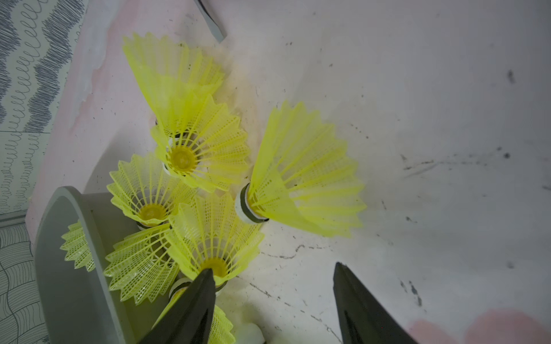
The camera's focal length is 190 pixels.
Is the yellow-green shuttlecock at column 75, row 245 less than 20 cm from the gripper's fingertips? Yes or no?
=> No.
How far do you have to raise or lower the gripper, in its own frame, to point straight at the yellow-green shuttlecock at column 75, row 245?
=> 7.5 cm down.
